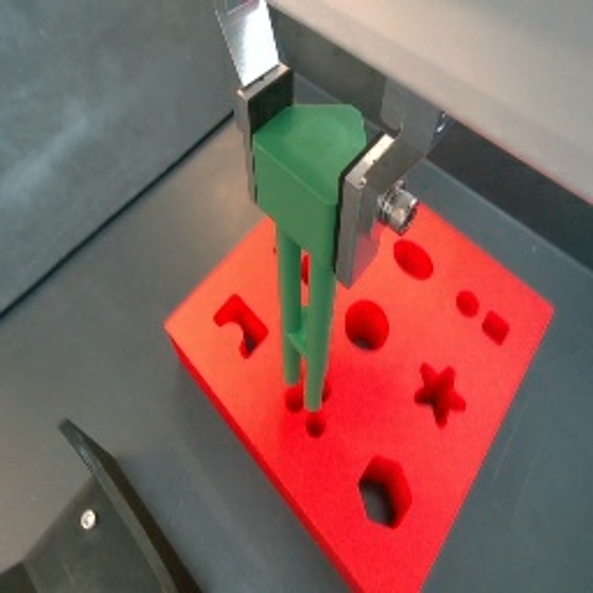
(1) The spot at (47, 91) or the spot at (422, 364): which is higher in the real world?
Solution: The spot at (47, 91)
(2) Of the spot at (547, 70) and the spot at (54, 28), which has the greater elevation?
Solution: The spot at (547, 70)
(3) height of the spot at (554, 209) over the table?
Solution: ~3.0cm
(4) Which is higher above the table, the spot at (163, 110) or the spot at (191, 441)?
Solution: The spot at (163, 110)
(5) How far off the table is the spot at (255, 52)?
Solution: ~23.2cm
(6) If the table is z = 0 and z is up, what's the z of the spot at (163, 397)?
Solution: ~0.0cm
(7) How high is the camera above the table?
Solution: ~30.2cm
